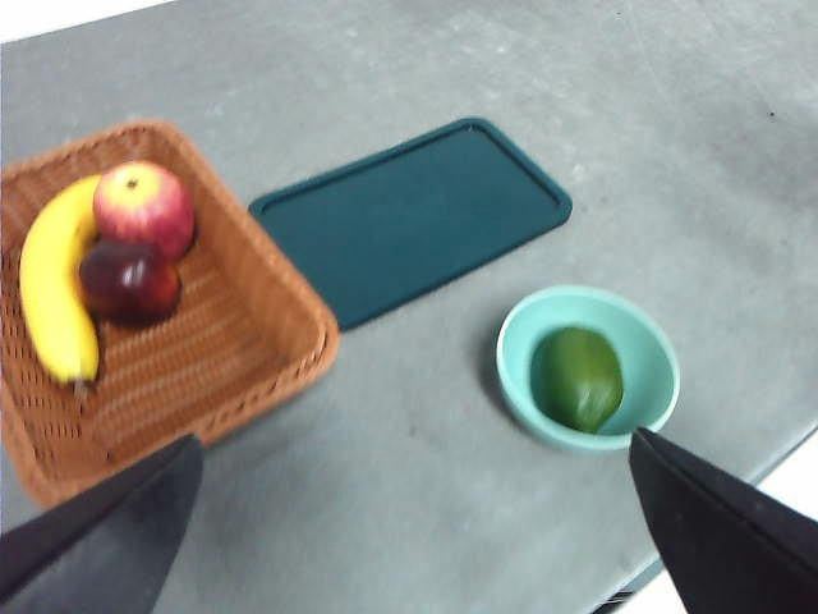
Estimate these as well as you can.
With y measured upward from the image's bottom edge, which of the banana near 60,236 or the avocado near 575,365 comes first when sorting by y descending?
the banana
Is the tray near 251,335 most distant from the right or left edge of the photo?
right
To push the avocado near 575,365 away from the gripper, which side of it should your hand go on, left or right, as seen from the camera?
left
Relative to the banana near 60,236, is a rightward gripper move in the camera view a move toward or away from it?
away from
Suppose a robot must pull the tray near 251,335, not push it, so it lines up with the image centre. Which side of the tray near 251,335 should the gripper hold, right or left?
right
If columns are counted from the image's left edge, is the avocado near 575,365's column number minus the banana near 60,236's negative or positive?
positive
